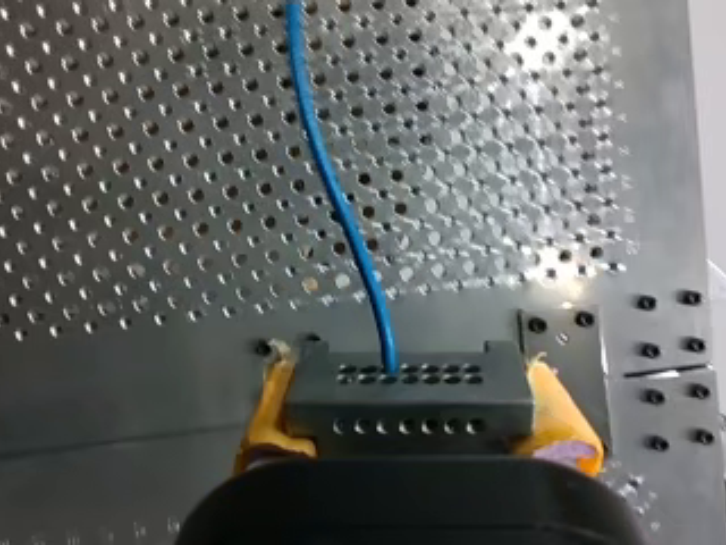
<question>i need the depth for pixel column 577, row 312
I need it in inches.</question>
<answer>about 16.6 inches</answer>
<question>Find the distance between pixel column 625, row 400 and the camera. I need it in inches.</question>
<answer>about 16.8 inches</answer>
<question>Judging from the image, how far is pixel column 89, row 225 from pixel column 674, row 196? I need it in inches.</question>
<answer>about 14.0 inches</answer>
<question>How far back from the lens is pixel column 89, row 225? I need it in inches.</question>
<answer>about 16.2 inches</answer>
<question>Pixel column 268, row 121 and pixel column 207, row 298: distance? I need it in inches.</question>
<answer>about 4.4 inches</answer>
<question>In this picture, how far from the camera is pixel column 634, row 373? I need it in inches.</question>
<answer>about 16.8 inches</answer>
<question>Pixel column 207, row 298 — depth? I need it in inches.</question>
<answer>about 16.5 inches</answer>
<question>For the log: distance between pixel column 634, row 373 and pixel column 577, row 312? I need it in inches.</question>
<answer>about 2.2 inches</answer>
